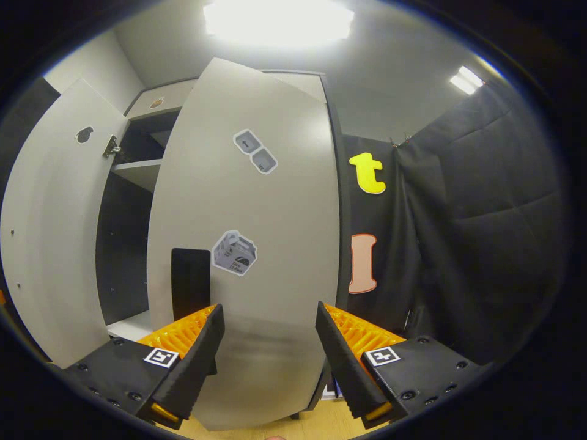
distance between point (118, 307) and point (359, 241) (inches): 37.9
3D distance between point (361, 105) and point (128, 294) (inches): 63.9
distance point (268, 173) to point (409, 215) (inches): 37.0
